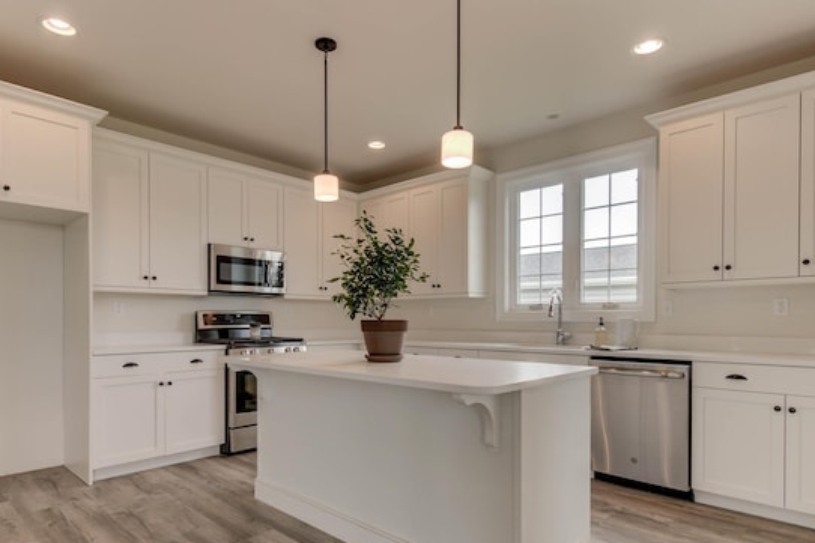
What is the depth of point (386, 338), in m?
2.387
